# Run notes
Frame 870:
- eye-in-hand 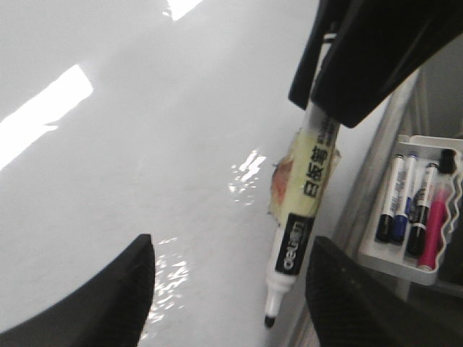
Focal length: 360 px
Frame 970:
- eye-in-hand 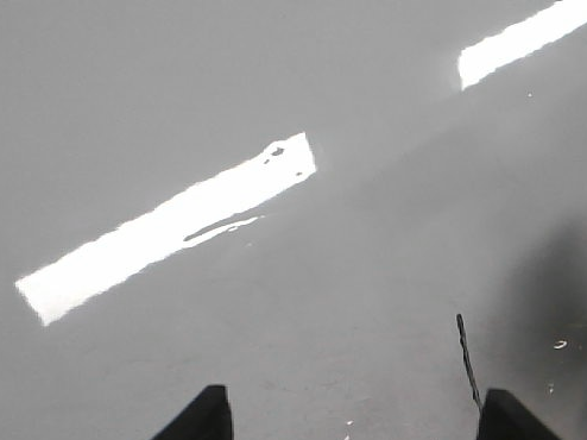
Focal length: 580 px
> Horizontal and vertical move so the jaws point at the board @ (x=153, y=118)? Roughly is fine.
Left: 9 cm, up: 4 cm
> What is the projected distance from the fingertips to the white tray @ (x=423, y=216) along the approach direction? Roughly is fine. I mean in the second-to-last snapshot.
Approx. 27 cm
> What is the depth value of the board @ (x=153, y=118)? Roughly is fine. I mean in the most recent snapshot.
Approx. 27 cm
